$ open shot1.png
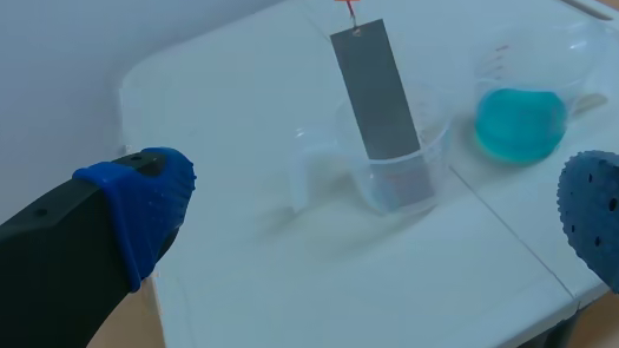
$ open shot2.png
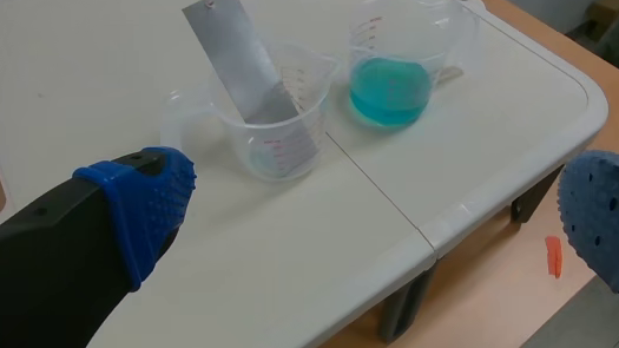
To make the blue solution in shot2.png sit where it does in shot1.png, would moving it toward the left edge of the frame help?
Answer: no
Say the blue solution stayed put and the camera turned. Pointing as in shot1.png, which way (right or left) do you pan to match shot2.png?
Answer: right
